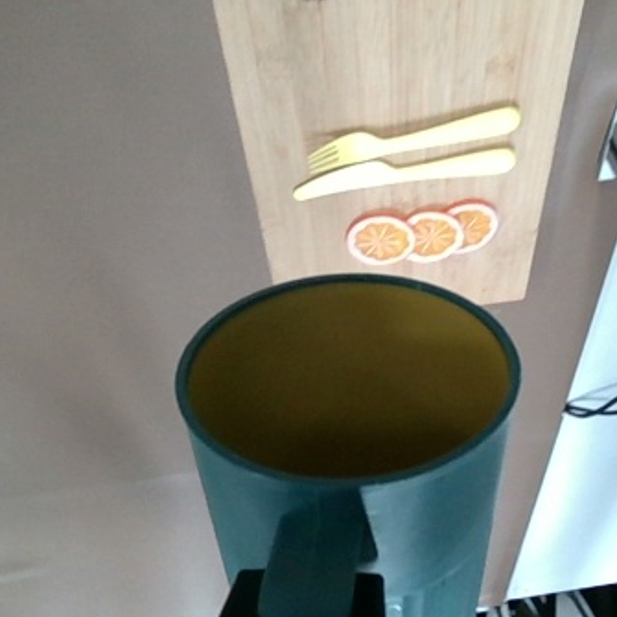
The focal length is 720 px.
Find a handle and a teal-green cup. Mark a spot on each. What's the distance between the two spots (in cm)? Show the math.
Handle: pixel (500, 122), depth ≈ 52.3 cm
Teal-green cup: pixel (349, 398), depth ≈ 22.0 cm
Offset in the image plane ≈ 22.0 cm
Depth offset = 52.3 - 22.0 = 30.3 cm
Distance = √(offset in the image plane² + depth offset²) = √(22.0² + 30.3²) = 37.4 cm
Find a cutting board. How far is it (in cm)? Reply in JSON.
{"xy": [413, 48], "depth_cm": 47.4}
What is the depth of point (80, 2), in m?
0.439
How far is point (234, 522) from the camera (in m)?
0.161
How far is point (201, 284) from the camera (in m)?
0.652
